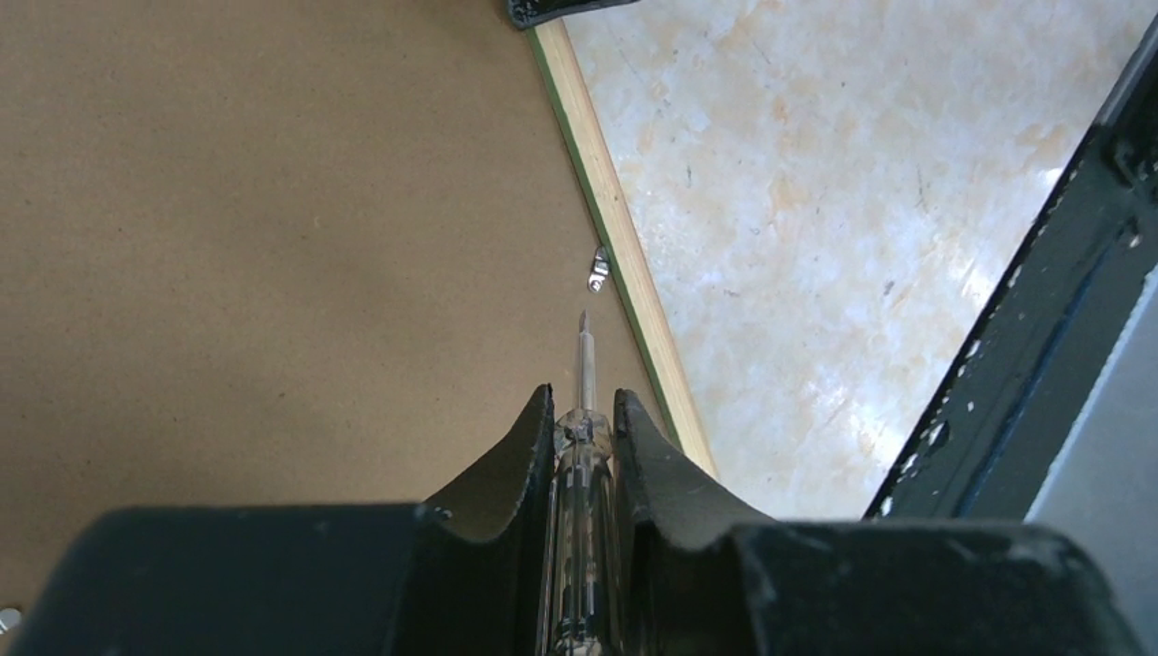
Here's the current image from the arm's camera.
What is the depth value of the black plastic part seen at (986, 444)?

approx. 41.0 centimeters

